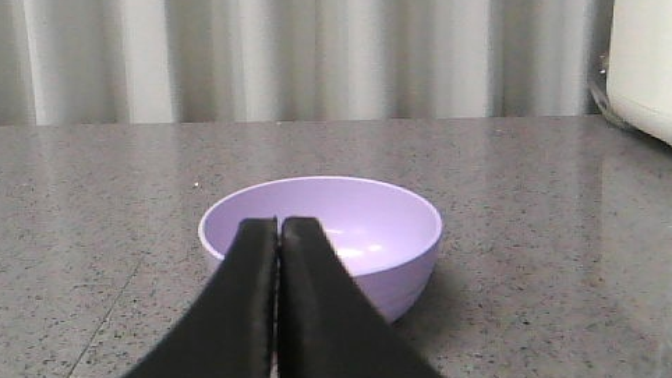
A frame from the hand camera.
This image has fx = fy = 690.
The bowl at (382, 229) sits 31.4 cm from the gripper's fingertips.
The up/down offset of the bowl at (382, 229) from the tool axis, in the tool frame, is 15.8 cm down.
